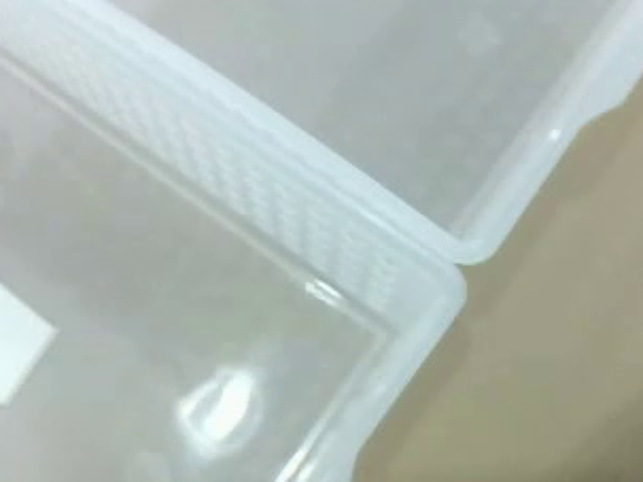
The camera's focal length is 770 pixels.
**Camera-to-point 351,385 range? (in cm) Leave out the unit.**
26.4

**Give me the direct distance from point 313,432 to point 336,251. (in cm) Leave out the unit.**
6.5

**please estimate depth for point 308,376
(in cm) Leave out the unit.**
26.7

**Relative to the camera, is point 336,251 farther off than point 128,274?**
Nope.

